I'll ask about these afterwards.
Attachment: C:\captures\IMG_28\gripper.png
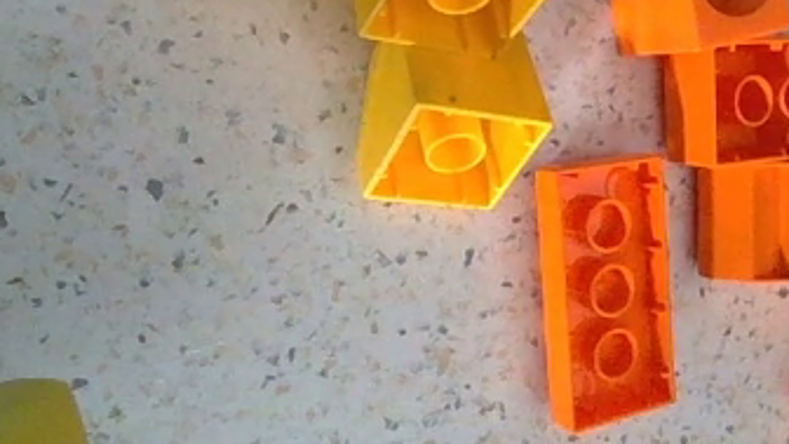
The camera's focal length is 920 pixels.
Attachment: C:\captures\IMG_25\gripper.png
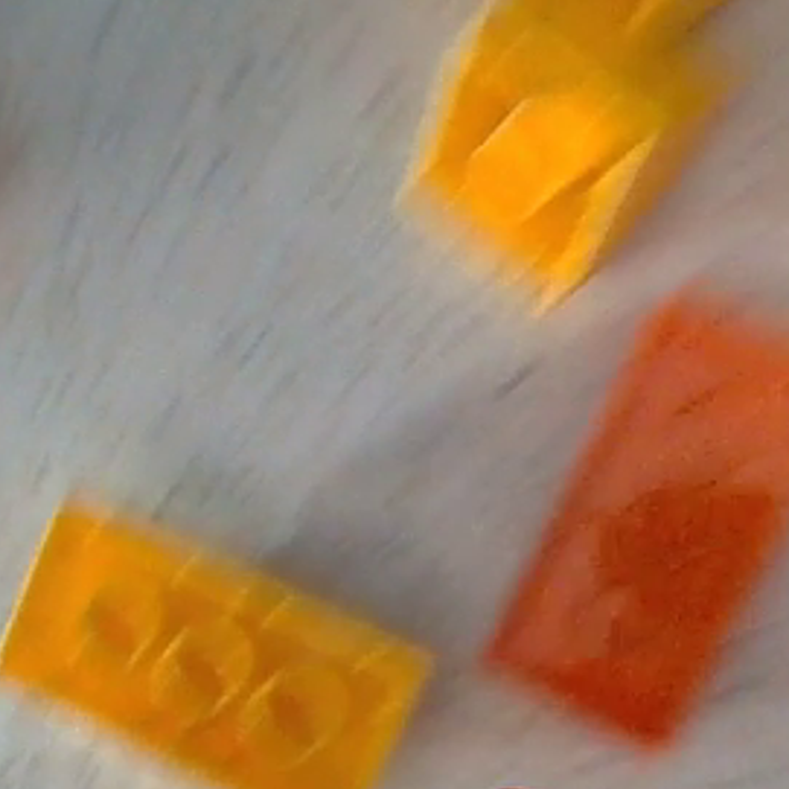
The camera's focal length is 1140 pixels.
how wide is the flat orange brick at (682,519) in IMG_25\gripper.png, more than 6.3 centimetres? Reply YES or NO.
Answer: NO
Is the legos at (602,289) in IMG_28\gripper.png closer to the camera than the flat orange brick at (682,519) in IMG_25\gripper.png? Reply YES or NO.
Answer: NO
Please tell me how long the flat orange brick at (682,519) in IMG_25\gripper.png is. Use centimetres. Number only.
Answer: 6.3
